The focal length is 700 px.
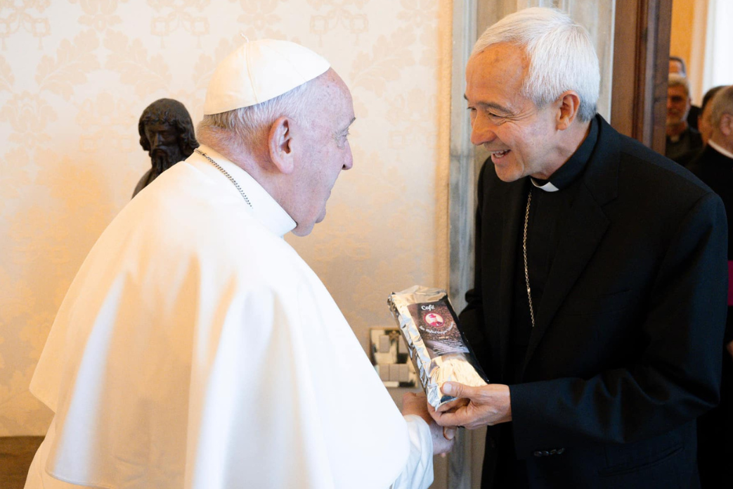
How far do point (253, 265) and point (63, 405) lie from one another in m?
0.50

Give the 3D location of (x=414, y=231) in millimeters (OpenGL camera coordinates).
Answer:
(190, 53, -2766)

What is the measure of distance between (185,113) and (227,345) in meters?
1.13

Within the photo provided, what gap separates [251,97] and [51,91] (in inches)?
57.3

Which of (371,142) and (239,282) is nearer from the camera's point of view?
(239,282)

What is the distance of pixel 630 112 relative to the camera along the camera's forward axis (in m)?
2.49

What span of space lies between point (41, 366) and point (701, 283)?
1.58 m

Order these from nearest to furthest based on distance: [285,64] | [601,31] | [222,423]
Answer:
[222,423] → [285,64] → [601,31]

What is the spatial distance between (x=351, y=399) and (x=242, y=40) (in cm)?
165

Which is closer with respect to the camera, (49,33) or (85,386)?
(85,386)

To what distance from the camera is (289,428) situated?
1.31m

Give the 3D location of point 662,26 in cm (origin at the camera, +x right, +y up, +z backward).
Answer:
(104, 76, -242)

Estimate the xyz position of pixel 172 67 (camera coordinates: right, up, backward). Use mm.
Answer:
(-724, 661, -2639)

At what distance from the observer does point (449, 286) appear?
9.06ft

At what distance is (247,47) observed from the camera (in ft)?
5.46

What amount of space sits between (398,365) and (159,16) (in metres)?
1.61

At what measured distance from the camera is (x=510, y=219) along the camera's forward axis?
6.66 feet

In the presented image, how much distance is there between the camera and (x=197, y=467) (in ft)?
4.18

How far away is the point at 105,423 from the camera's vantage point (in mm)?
1424

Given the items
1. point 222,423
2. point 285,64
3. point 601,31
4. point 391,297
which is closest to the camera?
point 222,423

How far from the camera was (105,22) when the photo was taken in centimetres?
261

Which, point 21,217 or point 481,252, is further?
point 21,217

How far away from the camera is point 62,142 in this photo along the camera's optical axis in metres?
2.69
